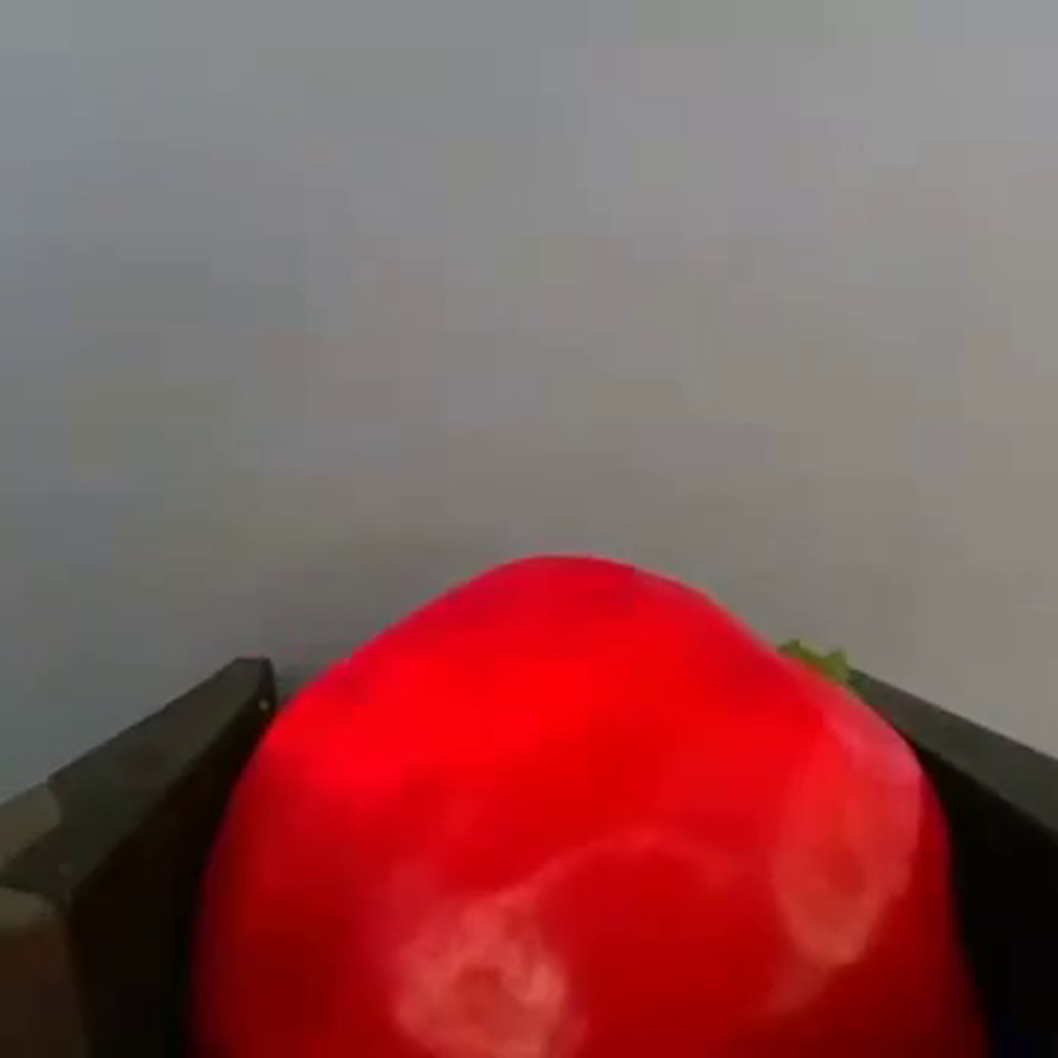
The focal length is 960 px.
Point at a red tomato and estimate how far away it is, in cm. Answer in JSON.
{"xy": [580, 853], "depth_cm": 6.4}
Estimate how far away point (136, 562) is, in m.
0.106
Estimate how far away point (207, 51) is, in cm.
10.4
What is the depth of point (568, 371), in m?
0.122
